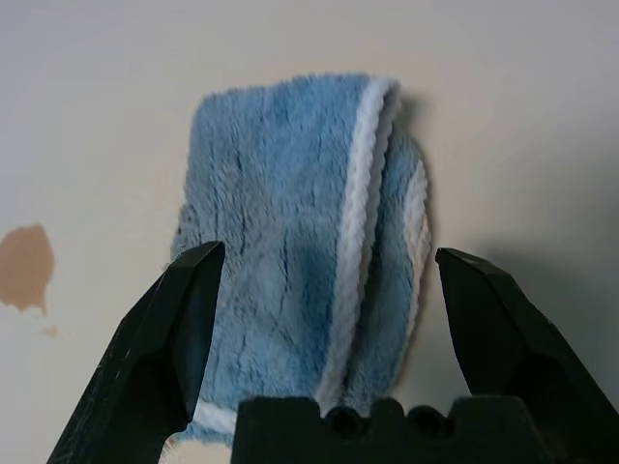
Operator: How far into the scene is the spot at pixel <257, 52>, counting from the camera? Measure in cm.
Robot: approximately 21.5cm
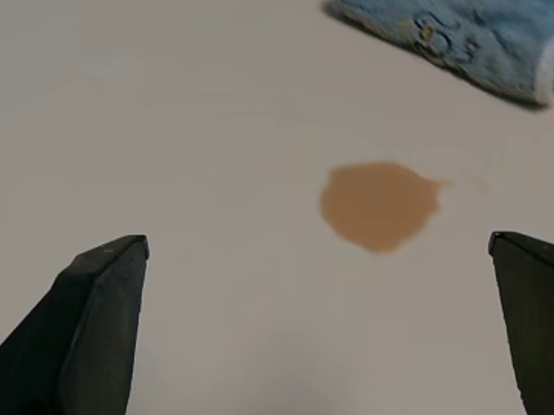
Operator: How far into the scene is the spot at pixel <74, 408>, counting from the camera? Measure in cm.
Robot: approximately 8.0cm
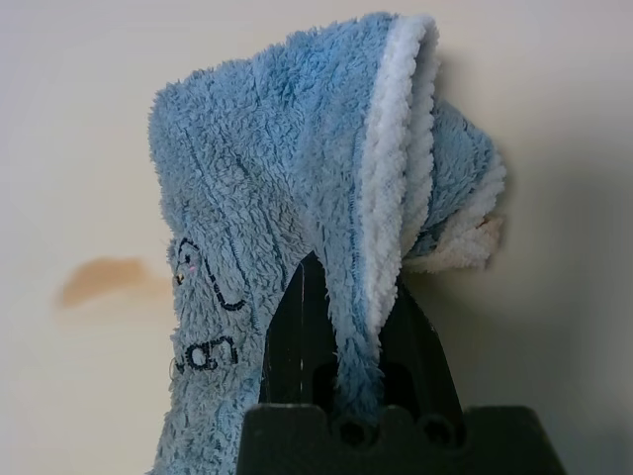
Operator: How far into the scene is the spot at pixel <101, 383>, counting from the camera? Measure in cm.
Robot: approximately 15.1cm
